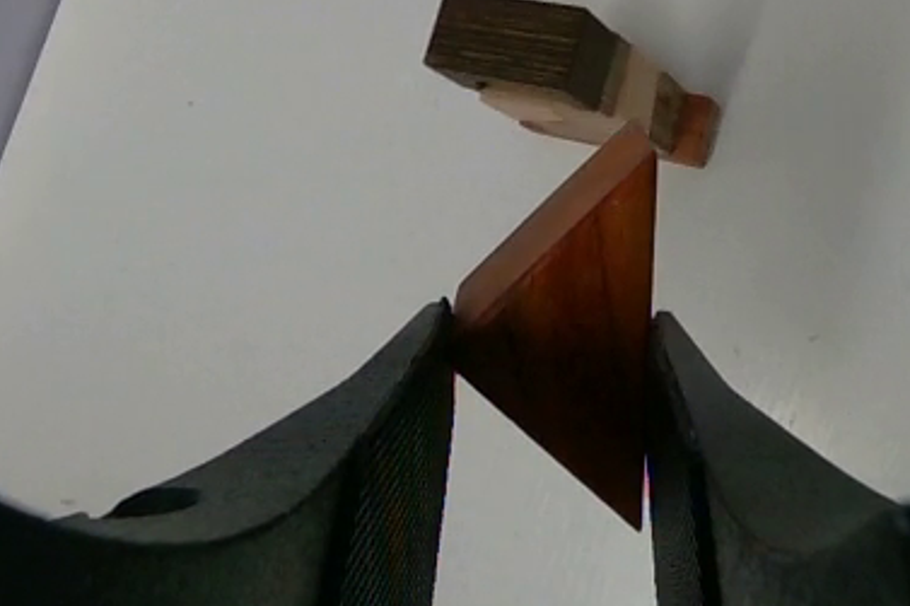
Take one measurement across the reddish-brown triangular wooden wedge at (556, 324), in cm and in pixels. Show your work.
Real size ≈ 2.8 cm
Opposite edges: (456, 320), (647, 328)
Apparent size = √((647 − 456)² + (328 − 320)²) = 191 px
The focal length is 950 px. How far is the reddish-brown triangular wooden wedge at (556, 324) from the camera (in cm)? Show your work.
Distance = focal length × real size ÷ apparent size = 950 × 2.8 ÷ 191 = 13.9 cm
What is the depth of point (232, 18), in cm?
54.9
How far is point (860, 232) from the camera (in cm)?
38.7
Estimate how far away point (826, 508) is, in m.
0.075
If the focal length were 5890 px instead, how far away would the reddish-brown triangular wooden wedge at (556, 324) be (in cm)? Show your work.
Distance = focal length × real size ÷ apparent size = 5890 × 2.8 ÷ 191 = 86.3 cm
